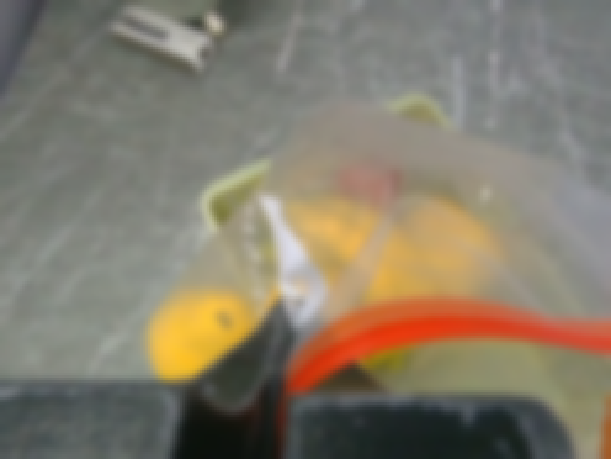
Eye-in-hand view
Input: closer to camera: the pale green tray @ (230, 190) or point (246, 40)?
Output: The pale green tray @ (230, 190)
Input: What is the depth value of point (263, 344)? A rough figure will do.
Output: 105 mm
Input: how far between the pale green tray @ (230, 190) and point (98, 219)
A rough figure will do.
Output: 161 mm
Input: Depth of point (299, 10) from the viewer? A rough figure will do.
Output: 522 mm
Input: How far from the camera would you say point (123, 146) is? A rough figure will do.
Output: 465 mm
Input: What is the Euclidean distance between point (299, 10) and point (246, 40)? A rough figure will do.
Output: 70 mm
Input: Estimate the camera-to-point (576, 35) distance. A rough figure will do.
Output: 505 mm
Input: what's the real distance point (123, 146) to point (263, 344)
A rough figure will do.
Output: 414 mm
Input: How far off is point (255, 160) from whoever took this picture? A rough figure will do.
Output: 456 mm
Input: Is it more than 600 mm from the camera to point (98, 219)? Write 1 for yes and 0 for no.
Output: 0
